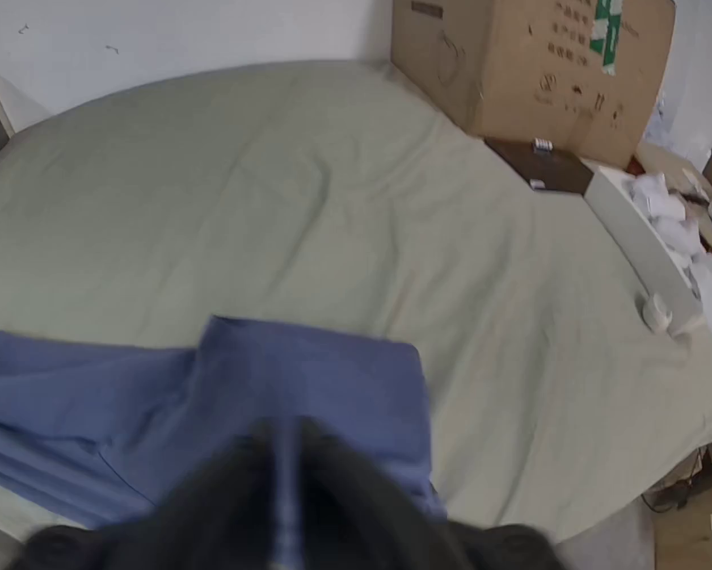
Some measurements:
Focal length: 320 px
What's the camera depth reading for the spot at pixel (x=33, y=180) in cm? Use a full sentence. Seen from the camera, the spot at pixel (x=33, y=180) lies at a depth of 40.2 cm.
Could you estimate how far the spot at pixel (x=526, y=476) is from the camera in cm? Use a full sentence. Measured from the camera, the spot at pixel (x=526, y=476) is 20.3 cm away.
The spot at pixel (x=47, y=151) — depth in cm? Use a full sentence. The spot at pixel (x=47, y=151) appears at a camera distance of 49.2 cm.
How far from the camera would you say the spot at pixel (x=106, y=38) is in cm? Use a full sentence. Judging by eye, the spot at pixel (x=106, y=38) is 61.2 cm from the camera.
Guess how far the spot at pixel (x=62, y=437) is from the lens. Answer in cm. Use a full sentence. The scene depth at the spot at pixel (x=62, y=437) is 15.4 cm.
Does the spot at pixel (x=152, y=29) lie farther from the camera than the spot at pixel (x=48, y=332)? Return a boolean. True
